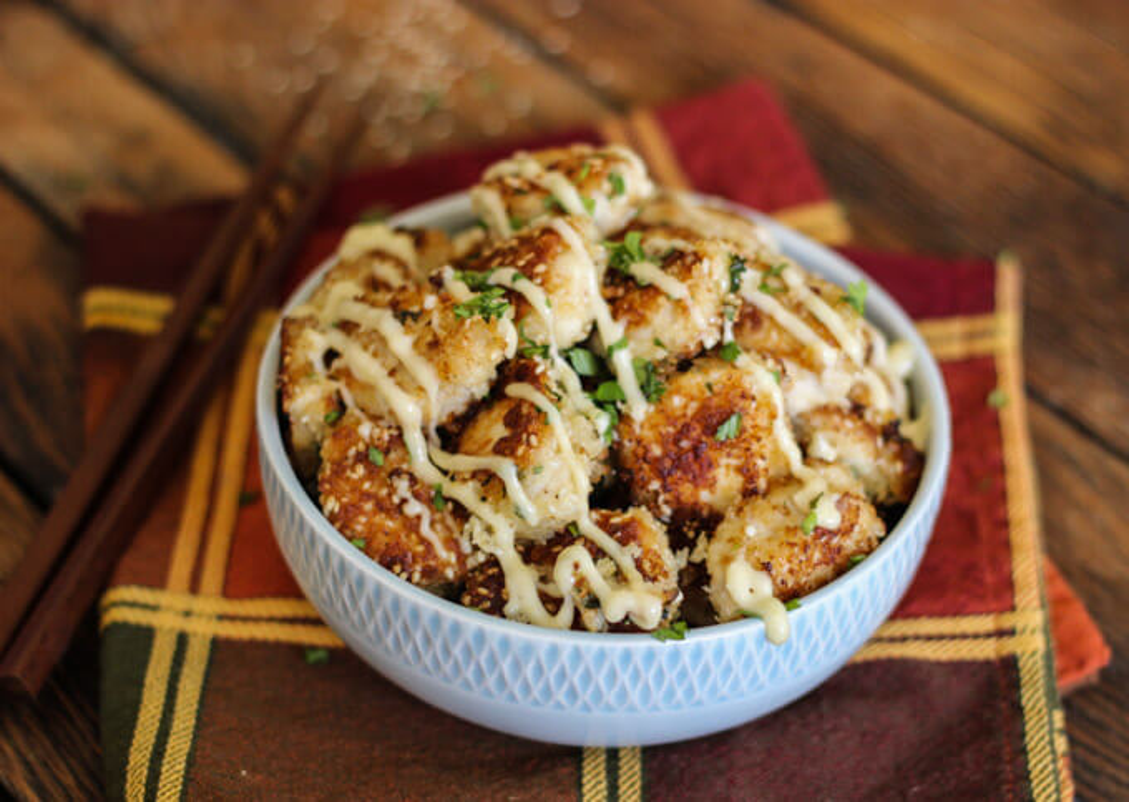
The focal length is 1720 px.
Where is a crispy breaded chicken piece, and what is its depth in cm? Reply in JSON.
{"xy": [585, 600], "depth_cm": 35.0}
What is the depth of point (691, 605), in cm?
36.6
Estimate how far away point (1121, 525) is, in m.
0.459
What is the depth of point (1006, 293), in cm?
48.9
